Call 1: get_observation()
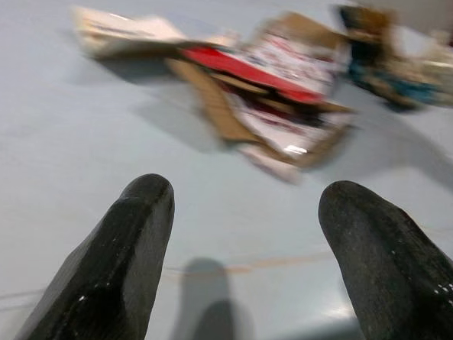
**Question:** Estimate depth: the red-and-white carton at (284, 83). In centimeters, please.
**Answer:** 24.3

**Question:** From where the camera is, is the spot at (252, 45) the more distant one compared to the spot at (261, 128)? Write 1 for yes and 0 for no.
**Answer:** 1

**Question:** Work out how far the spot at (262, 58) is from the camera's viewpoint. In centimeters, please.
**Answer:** 27.7

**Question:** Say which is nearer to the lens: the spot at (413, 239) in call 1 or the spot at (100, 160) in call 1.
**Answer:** spot at (413, 239) in call 1

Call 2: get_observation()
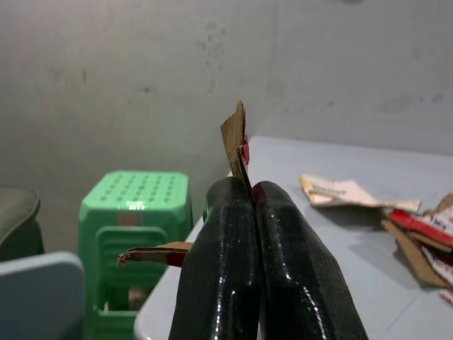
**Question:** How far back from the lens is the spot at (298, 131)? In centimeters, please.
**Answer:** 89.2

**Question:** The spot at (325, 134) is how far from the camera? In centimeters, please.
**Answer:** 88.4

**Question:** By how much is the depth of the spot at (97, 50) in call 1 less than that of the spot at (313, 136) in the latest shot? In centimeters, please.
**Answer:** 62.9

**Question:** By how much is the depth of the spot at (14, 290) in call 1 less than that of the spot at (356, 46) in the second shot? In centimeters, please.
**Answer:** 72.2

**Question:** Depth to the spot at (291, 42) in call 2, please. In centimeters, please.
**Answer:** 83.9

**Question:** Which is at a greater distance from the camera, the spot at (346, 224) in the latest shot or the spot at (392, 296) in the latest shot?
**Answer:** spot at (346, 224) in the latest shot

